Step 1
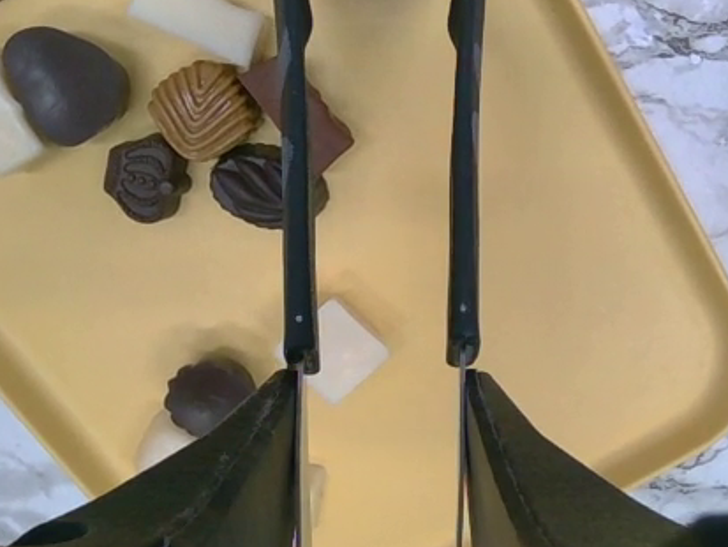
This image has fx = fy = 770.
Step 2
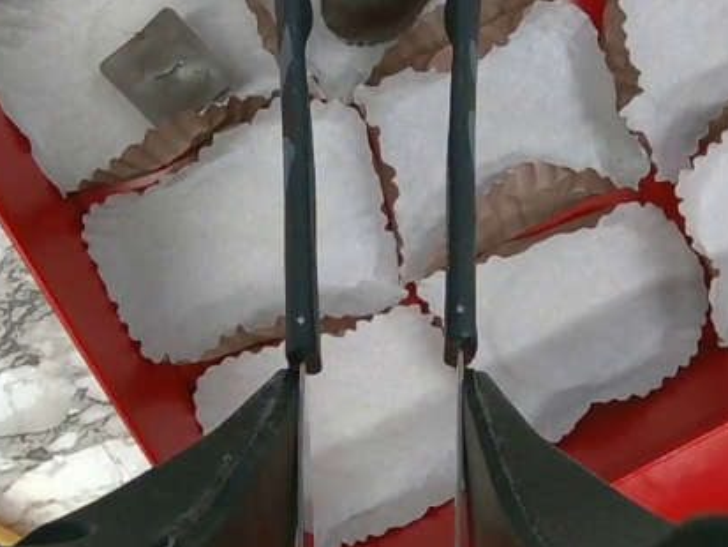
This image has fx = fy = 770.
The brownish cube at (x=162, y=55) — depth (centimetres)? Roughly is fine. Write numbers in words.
Twenty-one centimetres
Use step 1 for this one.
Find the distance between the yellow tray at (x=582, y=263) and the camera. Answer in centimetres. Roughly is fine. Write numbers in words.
Twenty-five centimetres
